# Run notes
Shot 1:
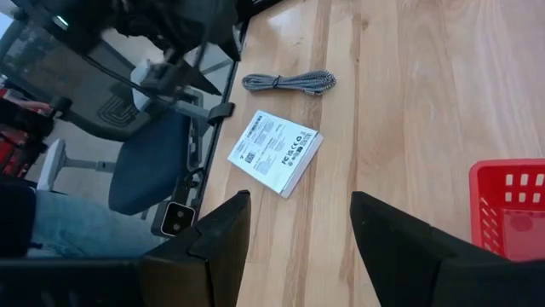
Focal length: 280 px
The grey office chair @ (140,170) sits 1201 millimeters from the camera.
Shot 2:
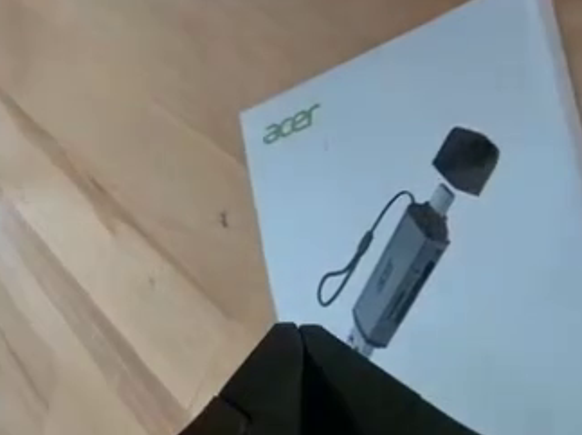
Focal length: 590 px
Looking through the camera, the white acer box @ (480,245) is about 136 millimeters away.
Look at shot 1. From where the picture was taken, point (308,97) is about 369 millimeters away.
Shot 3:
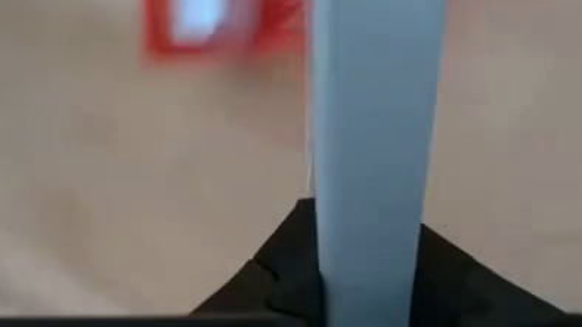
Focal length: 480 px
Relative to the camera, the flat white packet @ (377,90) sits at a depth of 62 millimeters.
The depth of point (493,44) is 243 millimeters.
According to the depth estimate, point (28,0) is 355 millimeters from the camera.
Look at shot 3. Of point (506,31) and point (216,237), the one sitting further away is point (216,237).
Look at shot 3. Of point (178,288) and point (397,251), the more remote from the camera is point (178,288).
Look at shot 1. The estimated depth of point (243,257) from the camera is 91 millimeters.
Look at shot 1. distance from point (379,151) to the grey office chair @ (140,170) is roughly 1153 millimeters
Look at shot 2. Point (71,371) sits 267 millimeters from the camera.
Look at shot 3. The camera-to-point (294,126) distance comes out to 289 millimeters.
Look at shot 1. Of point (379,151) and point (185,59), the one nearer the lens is point (379,151).
